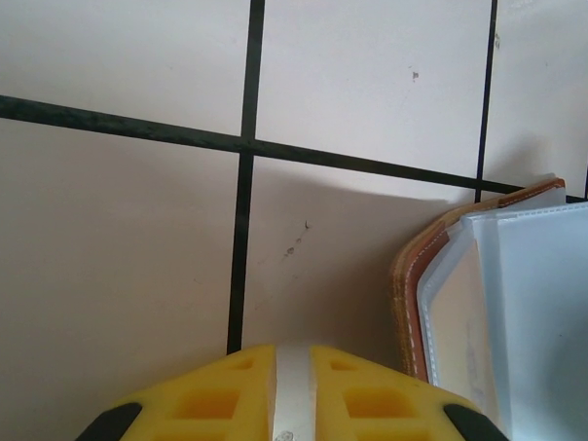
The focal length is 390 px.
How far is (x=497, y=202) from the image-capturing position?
0.506 feet

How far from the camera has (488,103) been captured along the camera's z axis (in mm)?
149

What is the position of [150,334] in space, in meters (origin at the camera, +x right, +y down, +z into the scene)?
(-0.032, 0.025, 0.084)

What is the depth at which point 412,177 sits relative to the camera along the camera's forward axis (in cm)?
12.7

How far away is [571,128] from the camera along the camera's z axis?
0.190 metres

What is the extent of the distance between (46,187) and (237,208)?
0.040 m

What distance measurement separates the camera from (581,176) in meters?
0.199

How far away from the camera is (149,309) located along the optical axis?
0.273ft

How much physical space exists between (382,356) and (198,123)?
3.61 inches

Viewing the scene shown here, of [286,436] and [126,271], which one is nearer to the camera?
[126,271]

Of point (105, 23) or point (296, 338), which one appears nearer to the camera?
point (105, 23)

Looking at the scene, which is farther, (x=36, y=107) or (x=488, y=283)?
(x=488, y=283)

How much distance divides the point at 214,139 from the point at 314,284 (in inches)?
1.88

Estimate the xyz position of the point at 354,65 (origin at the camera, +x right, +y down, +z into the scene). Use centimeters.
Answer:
(1.8, -4.5, 11.1)

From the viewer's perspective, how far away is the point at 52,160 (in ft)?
0.234

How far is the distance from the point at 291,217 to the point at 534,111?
0.439 feet

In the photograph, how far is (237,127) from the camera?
0.092 metres

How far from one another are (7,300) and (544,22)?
0.707 feet

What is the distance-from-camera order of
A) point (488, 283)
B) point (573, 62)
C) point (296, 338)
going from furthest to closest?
point (573, 62) → point (488, 283) → point (296, 338)

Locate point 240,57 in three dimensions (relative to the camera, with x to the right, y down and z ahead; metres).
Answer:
(-0.013, -0.039, 0.091)

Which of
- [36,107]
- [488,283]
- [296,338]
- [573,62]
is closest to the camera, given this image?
[36,107]

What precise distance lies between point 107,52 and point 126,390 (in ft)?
0.231

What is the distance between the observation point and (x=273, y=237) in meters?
0.099
